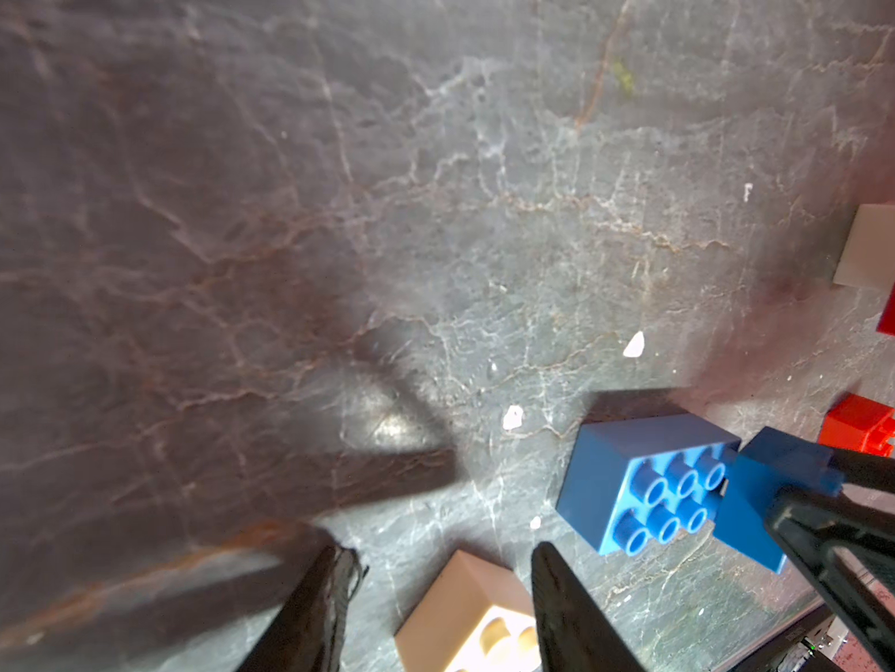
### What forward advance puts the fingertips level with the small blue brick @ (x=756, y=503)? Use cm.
To be level with the small blue brick @ (x=756, y=503), the gripper must still advance 2.8 cm.

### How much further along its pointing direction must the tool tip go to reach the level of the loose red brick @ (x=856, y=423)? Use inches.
To be level with the loose red brick @ (x=856, y=423), the gripper must still advance 4.6 in.

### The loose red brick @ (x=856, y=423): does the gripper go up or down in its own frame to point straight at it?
In the gripper's frame, the vertical direction toward the loose red brick @ (x=856, y=423) is down.

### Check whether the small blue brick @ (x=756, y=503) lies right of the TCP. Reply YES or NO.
YES

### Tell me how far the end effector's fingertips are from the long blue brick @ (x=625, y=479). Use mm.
Distance from the claw tips to the long blue brick @ (x=625, y=479) is estimated at 57 mm.

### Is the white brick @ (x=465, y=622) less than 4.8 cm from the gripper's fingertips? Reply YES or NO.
YES

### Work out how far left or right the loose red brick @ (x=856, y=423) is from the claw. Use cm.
The sideways correction needed to align the end effector with the loose red brick @ (x=856, y=423) is 23.8 cm right.

